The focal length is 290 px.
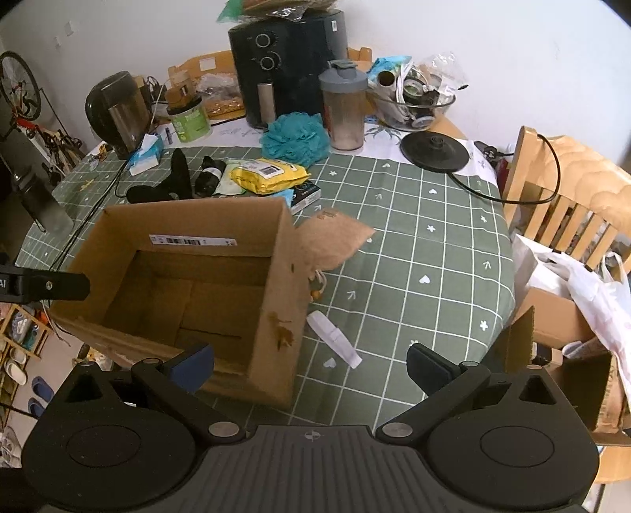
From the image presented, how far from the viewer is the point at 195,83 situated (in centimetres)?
82.8

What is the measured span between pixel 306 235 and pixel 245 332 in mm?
164

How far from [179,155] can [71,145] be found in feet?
5.905

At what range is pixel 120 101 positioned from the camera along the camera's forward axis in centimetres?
59.5

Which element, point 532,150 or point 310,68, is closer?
point 532,150

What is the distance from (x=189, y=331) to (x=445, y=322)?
34.2 centimetres

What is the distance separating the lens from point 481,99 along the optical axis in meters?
0.673

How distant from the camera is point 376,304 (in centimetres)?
38.6

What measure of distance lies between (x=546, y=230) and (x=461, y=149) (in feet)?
0.854

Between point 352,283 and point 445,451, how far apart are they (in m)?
0.363

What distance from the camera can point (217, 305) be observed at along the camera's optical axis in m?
0.383

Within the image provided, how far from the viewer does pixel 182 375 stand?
98mm

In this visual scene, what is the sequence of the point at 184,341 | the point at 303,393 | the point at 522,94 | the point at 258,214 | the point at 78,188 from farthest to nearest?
1. the point at 78,188
2. the point at 522,94
3. the point at 184,341
4. the point at 303,393
5. the point at 258,214

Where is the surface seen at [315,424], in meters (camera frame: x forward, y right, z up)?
(0.308, 0.005, -0.170)

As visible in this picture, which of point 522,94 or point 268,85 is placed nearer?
point 268,85

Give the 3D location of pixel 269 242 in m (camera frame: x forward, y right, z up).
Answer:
(0.316, -0.044, 0.035)

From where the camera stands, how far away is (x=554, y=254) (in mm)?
484

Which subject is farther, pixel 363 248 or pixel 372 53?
pixel 372 53

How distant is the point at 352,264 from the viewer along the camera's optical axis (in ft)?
1.394

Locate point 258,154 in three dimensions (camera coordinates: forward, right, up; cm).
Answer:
(61.9, -11.6, 26.9)

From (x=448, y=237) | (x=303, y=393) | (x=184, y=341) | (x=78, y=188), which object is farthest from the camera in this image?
(x=78, y=188)

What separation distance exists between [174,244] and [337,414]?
0.285m

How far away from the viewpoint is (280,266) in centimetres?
24.4
